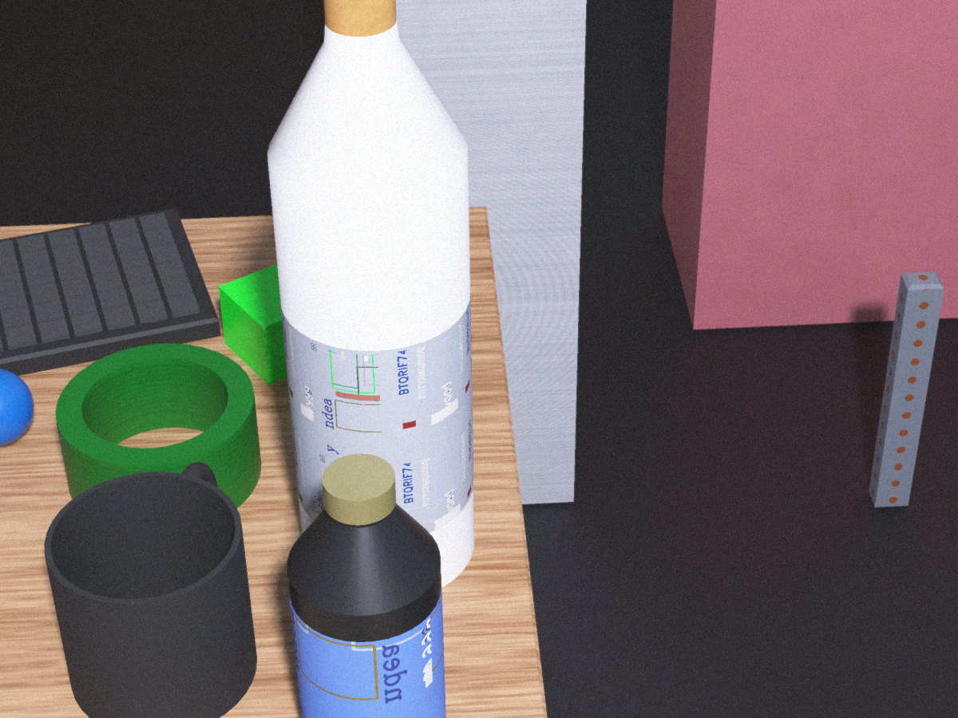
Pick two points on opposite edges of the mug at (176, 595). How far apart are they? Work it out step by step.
Actual size: about 8.5 cm
Endpoints: (57, 617), (247, 582)
Size in pixels = sqrt((247 - 57)^2 + (617 - 582)^2) = 193 px
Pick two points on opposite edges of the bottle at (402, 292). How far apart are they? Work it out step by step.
Actual size: about 8.5 cm
Endpoints: (280, 295), (469, 291)
Size in pixels = sqrt((469 - 280)^2 + (295 - 291)^2) = 189 px
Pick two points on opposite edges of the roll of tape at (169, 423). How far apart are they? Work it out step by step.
Actual size: about 10.4 cm
Endpoints: (55, 417), (257, 428)
Size in pixels = sqrt((257 - 55)^2 + (428 - 417)^2) = 202 px
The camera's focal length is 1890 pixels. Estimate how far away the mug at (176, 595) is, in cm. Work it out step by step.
Distance from the camera = focal length * actual size / size in pixels = 1890 * 8.5 / 193 = 83.2 cm
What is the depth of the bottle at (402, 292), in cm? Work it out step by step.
Distance from the camera = focal length * actual size / size in pixels = 1890 * 8.5 / 189 = 85.0 cm
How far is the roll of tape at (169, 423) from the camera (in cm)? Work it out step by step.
Distance from the camera = focal length * actual size / size in pixels = 1890 * 10.4 / 202 = 97.3 cm
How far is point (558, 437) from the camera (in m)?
2.270
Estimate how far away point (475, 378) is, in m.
1.080
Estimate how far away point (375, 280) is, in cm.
82.0
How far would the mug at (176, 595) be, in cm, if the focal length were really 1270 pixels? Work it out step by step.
Distance from the camera = focal length * actual size / size in pixels = 1270 * 8.5 / 193 = 55.9 cm
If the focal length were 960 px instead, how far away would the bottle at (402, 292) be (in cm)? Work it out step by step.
Distance from the camera = focal length * actual size / size in pixels = 960 * 8.5 / 189 = 43.2 cm
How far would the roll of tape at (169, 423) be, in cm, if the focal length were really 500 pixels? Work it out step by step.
Distance from the camera = focal length * actual size / size in pixels = 500 * 10.4 / 202 = 25.7 cm
